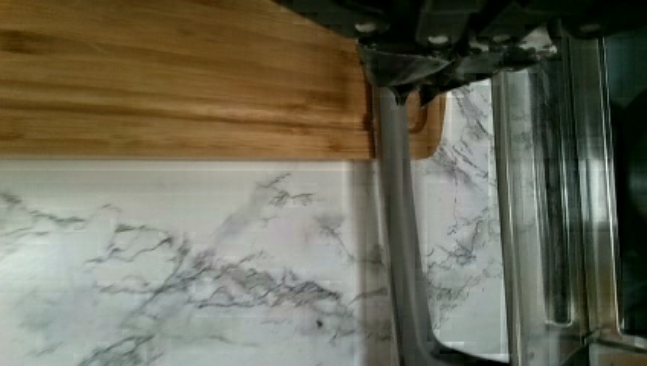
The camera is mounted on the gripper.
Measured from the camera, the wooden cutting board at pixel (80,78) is 16.7 cm away.
